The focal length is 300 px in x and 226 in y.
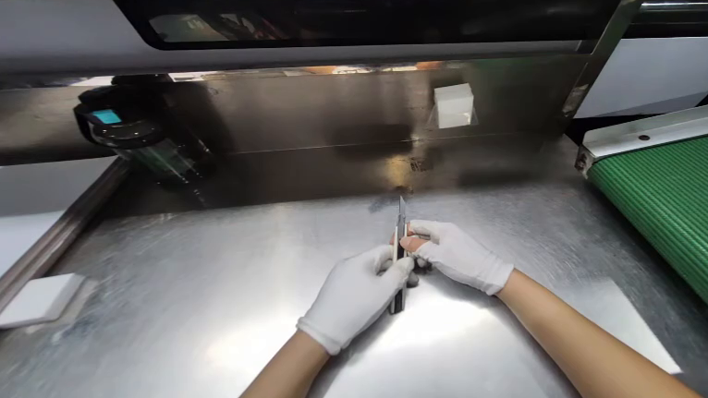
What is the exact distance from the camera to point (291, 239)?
49.8 cm

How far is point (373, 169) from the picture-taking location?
883 mm

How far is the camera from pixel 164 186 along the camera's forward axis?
0.633 metres

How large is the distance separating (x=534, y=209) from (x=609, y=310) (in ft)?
0.589

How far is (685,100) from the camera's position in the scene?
19.19 inches

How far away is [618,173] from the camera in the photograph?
1.229 feet

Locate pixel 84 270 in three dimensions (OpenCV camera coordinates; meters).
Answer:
(-0.351, 0.113, 0.527)

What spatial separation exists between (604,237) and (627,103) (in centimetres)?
38.1

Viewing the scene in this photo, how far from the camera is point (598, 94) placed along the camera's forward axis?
0.459m

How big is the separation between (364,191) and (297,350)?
1.932 ft

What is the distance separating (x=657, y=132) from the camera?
35.4 cm

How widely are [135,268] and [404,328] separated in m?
0.379

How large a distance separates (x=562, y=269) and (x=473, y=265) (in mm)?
152

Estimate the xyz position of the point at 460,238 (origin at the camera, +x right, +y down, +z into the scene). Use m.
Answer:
(0.129, 0.062, 0.369)

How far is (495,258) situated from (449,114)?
29.8cm

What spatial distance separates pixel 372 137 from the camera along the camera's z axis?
87.8 cm

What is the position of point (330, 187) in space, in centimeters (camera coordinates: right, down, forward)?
(-6.0, -4.5, 87.3)

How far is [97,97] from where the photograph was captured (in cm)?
43.1
